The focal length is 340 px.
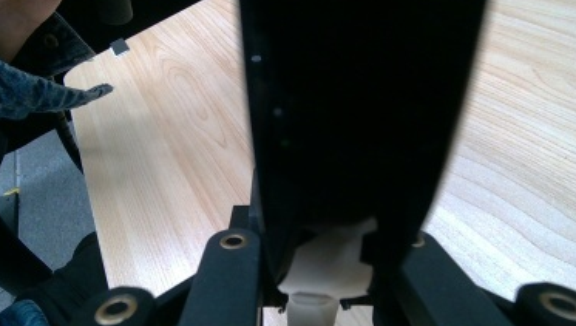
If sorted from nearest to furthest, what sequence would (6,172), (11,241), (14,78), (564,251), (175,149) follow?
(564,251) < (14,78) < (175,149) < (11,241) < (6,172)

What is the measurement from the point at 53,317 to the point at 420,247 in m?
0.364

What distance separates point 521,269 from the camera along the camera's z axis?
0.179 m

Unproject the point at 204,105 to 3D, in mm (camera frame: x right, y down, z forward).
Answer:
(-84, -57, 334)

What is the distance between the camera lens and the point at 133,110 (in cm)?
35.8

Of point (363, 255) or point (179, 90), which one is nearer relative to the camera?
point (363, 255)

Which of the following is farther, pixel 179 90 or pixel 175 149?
pixel 179 90

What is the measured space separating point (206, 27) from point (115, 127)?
0.628 ft

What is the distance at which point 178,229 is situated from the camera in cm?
24.4

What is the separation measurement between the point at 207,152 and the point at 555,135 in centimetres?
25.3

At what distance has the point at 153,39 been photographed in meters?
0.459

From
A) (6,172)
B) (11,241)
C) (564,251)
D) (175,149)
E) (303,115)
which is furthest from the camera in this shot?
(6,172)

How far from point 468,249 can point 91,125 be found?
36.8cm

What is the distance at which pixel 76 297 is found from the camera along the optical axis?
323mm

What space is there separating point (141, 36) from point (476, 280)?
0.496 meters

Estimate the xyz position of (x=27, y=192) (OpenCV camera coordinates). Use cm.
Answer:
(-111.9, 12.6, 138.2)

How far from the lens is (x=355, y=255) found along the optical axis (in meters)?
0.063

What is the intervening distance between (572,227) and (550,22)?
0.205m

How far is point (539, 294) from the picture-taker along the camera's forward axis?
6.2cm

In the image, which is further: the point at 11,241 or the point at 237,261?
the point at 11,241

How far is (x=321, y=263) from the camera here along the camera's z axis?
0.065 m

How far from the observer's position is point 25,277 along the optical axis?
352mm

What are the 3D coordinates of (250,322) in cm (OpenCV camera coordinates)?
(-0.6, 2.5, 5.3)
